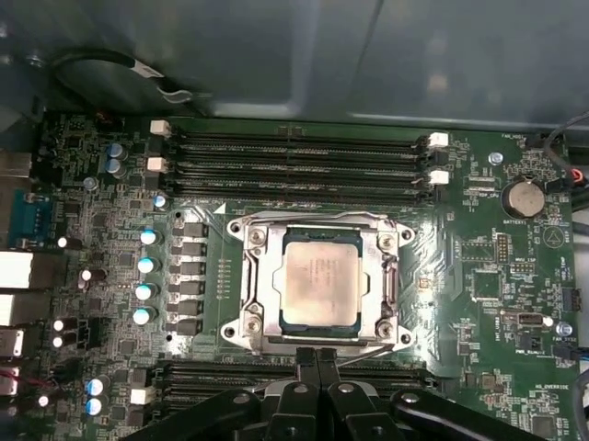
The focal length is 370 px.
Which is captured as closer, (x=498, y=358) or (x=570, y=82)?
(x=570, y=82)

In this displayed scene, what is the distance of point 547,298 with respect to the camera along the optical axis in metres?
0.200

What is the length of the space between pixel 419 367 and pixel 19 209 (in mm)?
227

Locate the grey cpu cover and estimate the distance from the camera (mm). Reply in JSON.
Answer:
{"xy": [259, 276], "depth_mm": 192}

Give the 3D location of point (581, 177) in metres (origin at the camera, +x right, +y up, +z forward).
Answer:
(0.149, 0.024, 0.187)

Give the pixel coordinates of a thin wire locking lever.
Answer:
(376,352)

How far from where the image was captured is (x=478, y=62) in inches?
5.89

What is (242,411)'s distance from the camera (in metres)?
0.100

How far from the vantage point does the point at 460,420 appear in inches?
3.70

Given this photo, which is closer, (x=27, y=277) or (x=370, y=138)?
(x=27, y=277)

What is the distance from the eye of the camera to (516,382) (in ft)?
0.636

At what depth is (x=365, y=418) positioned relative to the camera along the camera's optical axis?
3.55 inches

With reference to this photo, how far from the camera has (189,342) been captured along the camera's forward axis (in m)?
0.192

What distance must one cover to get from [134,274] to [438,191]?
166 millimetres

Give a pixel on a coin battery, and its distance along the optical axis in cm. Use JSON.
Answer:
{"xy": [522, 196], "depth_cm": 20.1}

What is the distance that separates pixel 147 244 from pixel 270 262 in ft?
0.212

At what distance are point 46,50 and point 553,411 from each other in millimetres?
300

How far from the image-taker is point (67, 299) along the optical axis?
194 mm

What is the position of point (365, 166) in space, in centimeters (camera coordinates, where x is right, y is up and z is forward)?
(4.1, 3.2, 20.3)

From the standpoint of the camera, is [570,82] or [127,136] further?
[127,136]
